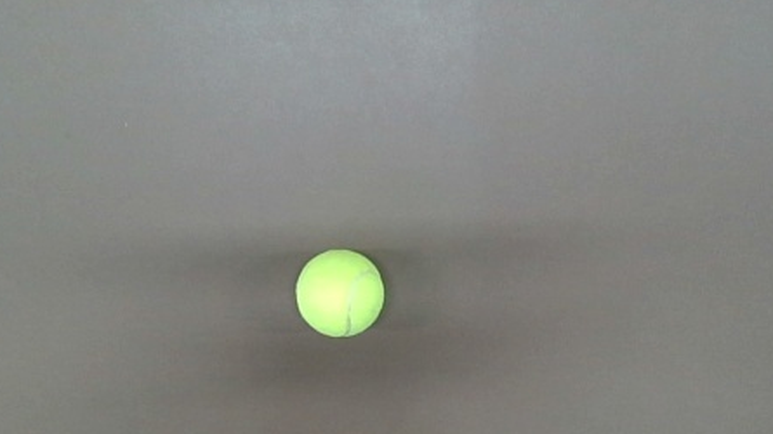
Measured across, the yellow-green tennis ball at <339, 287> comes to 0.06 metres.
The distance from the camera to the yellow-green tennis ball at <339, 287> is 0.46 metres.
